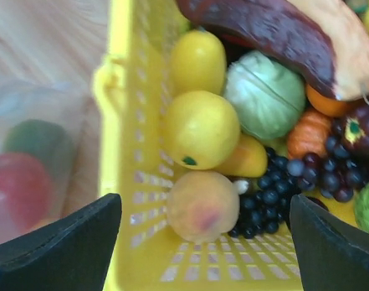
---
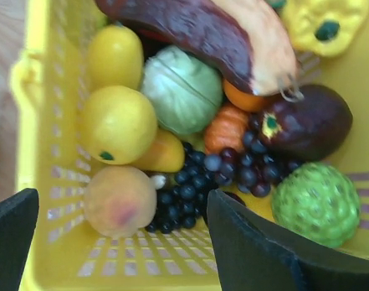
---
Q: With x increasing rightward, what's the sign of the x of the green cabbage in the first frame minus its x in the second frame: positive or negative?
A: positive
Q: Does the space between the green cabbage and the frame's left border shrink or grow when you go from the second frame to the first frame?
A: grow
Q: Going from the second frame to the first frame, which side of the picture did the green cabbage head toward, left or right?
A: right
